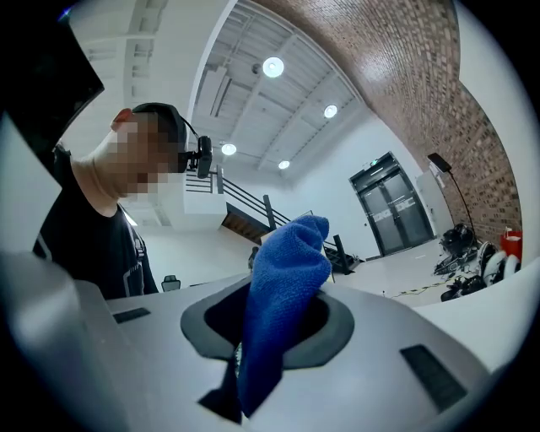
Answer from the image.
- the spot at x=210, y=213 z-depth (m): 3.13
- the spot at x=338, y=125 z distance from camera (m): 4.60
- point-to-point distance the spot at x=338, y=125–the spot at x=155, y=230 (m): 8.17
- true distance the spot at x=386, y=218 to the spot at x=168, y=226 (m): 7.47
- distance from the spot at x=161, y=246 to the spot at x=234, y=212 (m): 2.55
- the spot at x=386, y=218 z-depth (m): 3.61
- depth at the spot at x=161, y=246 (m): 3.14
